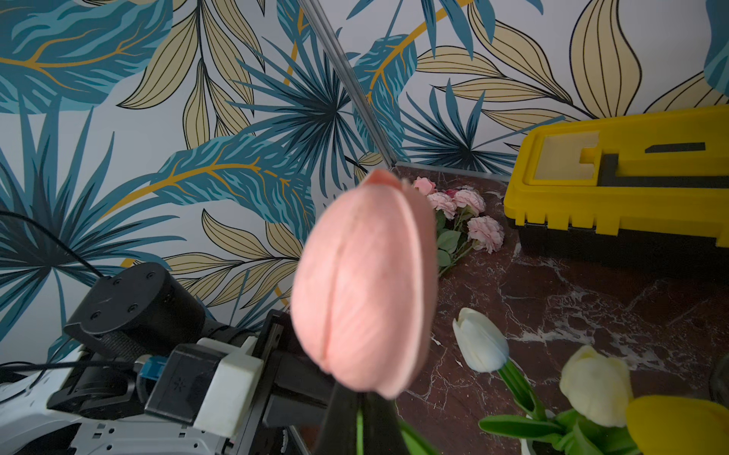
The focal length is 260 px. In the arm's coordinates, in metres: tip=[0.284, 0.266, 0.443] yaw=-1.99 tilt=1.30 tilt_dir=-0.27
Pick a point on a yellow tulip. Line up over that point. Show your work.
Yellow tulip: at (657, 421)
Where the gripper would land: (360, 370)
Offset right in the image ≈ 0.111 m
Offset up in the image ≈ -0.002 m
Image right, in the arm's axes = (cos(yaw), sin(yaw)) = (cos(-1.99), sin(-1.99)) = (-0.407, -0.913)
Image up, in the arm's axes = (-sin(yaw), cos(yaw)) = (0.913, -0.407)
Move = offset right · image right + offset up · image up = 0.111 · (-0.407, -0.913) + (-0.002) · (0.913, -0.407) = (-0.047, -0.101) m
Target = tip + move = (0.284, 0.266) + (-0.047, -0.101) = (0.237, 0.165) m
Distance to move = √((-0.047)² + (-0.101)²) = 0.111 m
Lined up already (within 0.02 m)? 0.111 ≥ 0.02, so no
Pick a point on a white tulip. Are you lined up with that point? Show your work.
White tulip: at (482, 342)
Where the gripper would land: (360, 370)
Offset right in the image ≈ 0.039 m
Offset up in the image ≈ 0.049 m
Image right, in the arm's axes = (cos(yaw), sin(yaw)) = (cos(-1.99), sin(-1.99)) = (-0.407, -0.913)
Image up, in the arm's axes = (-sin(yaw), cos(yaw)) = (0.913, -0.407)
Move = offset right · image right + offset up · image up = 0.039 · (-0.407, -0.913) + 0.049 · (0.913, -0.407) = (0.029, -0.056) m
Target = tip + move = (0.284, 0.266) + (0.029, -0.056) = (0.313, 0.210) m
Distance to move = √(0.029² + (-0.056)²) = 0.063 m
Lined up (within 0.02 m)? 0.063 ≥ 0.02, so no
